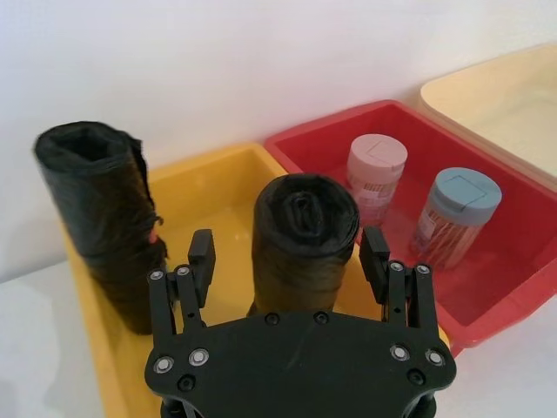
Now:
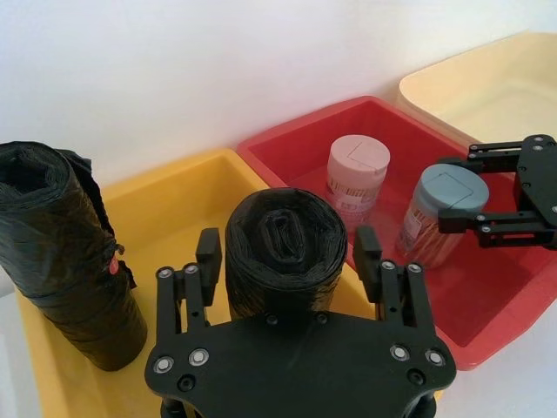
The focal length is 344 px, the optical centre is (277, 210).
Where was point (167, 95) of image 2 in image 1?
[204, 91]
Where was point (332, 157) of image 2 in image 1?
[352, 153]
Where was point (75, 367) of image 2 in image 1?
[113, 325]
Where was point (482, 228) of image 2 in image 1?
moved
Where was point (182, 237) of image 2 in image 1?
[209, 223]
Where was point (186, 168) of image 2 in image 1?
[217, 158]
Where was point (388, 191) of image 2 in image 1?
[406, 190]
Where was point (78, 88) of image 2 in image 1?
[129, 81]
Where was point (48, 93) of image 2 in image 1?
[104, 85]
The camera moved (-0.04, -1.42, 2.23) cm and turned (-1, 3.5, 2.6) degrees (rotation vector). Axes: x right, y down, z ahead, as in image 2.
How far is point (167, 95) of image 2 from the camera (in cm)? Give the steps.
Same point in image 1: (204, 91)
Lens distortion: small
Corrected for the turn = (204, 91) rotated by (1, -3.5, -2.6) degrees = (176, 86)
Disparity in x = 176 - 167 = 9 px, too small to triangulate
Depth by eye ≈ 24.8 cm
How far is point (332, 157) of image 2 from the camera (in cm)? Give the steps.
Same point in image 1: (352, 153)
Lens distortion: small
Corrected for the turn = (352, 153) rotated by (1, -3.5, -2.6) degrees = (328, 145)
Disparity in y = 145 - 157 = -12 px
Pixels from centre = 145 - 210 = -65 px
Depth = (focal length · move down - pixels from centre · move ahead) / disparity = (344 · (-1.42) - (-65) · 2.23) / (-12) = (-488.48 - (-144.95)) / (-12) = -343.53 / (-12) = 28.6 cm
